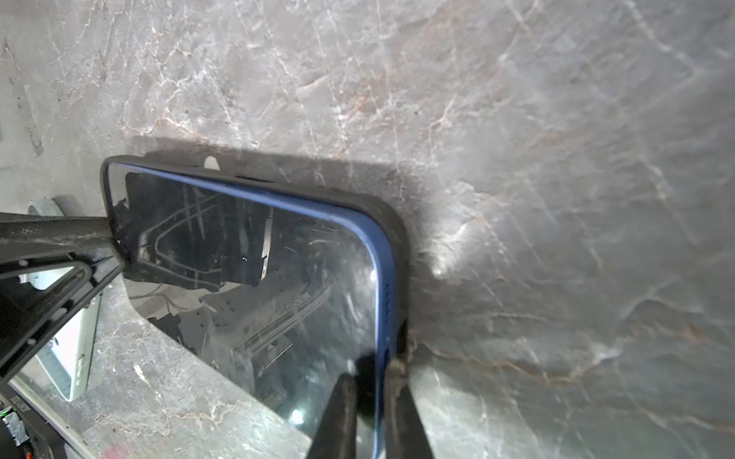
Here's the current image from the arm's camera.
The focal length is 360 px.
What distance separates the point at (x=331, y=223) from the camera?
9.0 cm.

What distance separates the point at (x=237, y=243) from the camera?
11.6 cm.

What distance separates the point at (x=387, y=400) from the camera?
8.8 cm.

